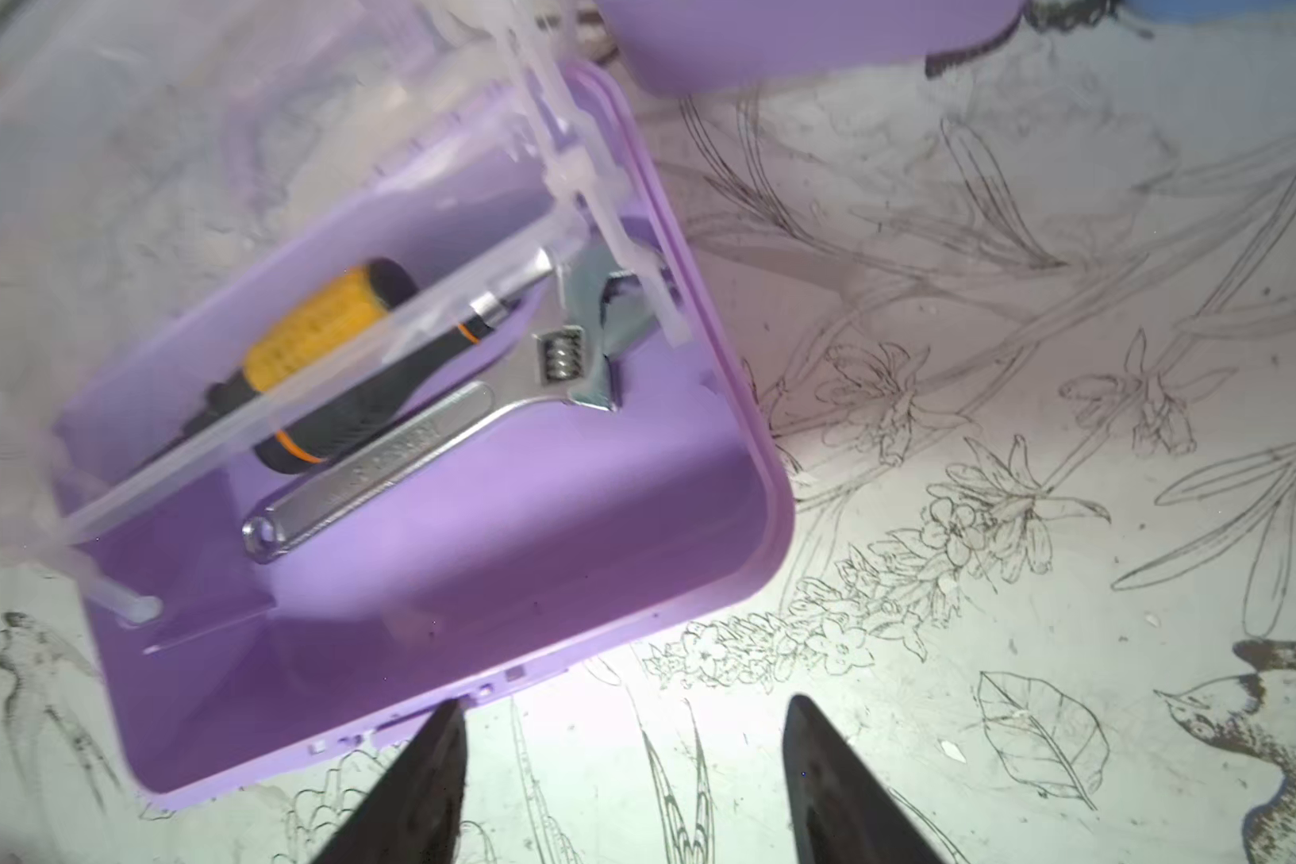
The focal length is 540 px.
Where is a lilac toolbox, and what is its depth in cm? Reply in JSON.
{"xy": [712, 24], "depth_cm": 17.4}
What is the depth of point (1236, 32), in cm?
17.1
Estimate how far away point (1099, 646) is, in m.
0.18
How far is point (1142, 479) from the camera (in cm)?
17.6
